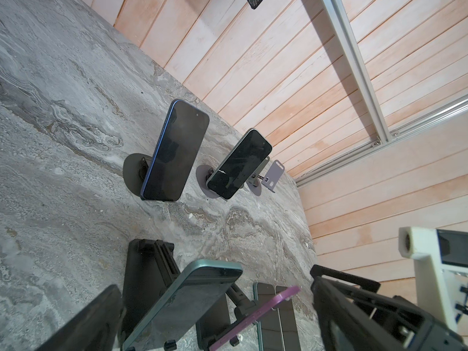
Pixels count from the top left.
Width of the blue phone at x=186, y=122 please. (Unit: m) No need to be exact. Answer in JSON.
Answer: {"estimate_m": 0.06}
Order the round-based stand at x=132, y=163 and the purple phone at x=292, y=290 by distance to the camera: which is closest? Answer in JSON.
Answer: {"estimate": "purple phone"}
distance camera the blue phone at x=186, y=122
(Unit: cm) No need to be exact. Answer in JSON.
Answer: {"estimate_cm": 28}
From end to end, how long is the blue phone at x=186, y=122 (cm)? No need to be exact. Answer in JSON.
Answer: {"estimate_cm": 14}
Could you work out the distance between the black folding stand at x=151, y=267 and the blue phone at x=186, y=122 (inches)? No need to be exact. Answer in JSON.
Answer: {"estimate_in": 8}
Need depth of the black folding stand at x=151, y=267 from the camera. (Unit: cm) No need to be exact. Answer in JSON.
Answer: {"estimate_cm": 28}
